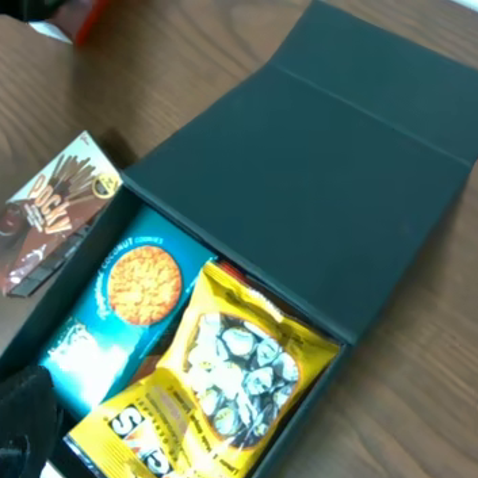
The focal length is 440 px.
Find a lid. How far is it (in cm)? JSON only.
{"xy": [312, 174], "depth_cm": 33.0}
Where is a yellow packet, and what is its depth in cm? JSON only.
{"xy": [182, 429], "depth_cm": 29.4}
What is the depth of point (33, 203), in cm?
39.7
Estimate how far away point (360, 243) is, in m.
0.297
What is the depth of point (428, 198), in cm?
32.3
